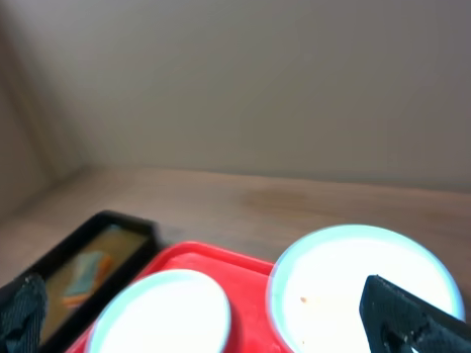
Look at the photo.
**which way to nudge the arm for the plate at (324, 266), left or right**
right

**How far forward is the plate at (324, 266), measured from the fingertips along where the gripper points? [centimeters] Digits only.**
25.4

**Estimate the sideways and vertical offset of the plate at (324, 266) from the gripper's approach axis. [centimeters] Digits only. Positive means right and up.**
15.0, -21.1

